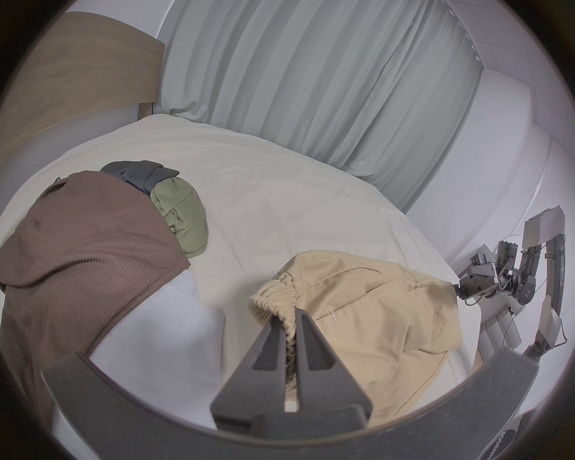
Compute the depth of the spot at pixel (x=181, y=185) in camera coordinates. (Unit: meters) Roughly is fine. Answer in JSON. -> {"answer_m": 0.22}
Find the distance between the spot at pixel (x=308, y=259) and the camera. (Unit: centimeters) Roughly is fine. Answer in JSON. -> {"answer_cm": 12}
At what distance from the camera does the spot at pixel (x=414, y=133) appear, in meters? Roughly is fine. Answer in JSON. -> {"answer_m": 1.07}
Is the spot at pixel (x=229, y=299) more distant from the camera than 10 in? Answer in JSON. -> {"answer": false}
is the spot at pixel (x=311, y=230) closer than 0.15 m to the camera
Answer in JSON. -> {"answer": false}
